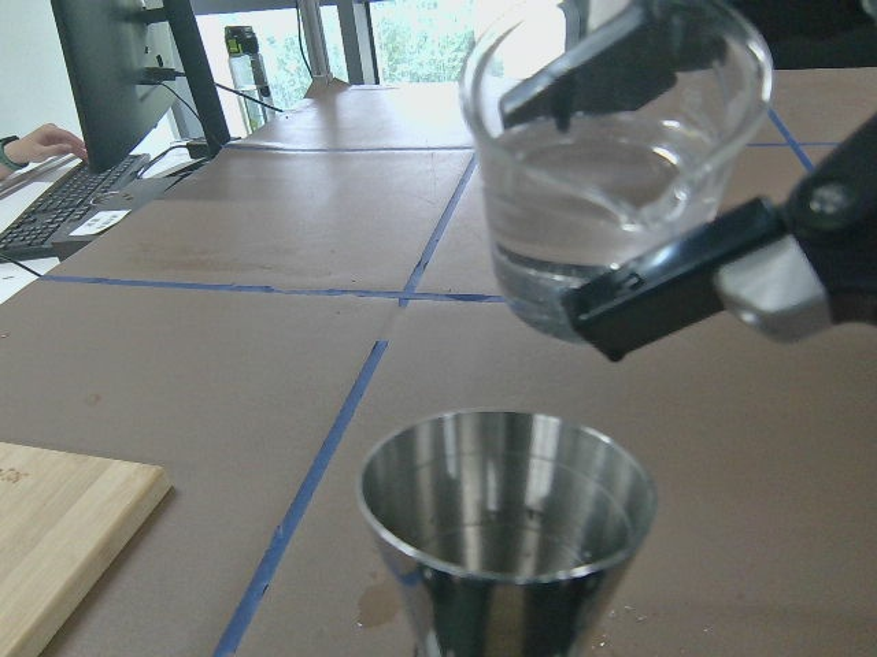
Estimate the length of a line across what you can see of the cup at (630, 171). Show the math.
True size ≈ 4.6 cm
Edges: (480, 171), (729, 171)
Size in the image = 729 − 480 = 249 px
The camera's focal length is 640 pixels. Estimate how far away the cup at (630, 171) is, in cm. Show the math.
Distance from the camera = focal length × true size ÷ size in the image = 640 × 4.6 ÷ 249 = 11.8 cm
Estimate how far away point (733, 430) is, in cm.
39.6
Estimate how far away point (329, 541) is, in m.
0.352
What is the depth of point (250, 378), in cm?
48.6
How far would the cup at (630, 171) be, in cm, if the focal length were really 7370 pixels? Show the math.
Distance from the camera = focal length × true size ÷ size in the image = 7370 × 4.6 ÷ 249 = 136.2 cm
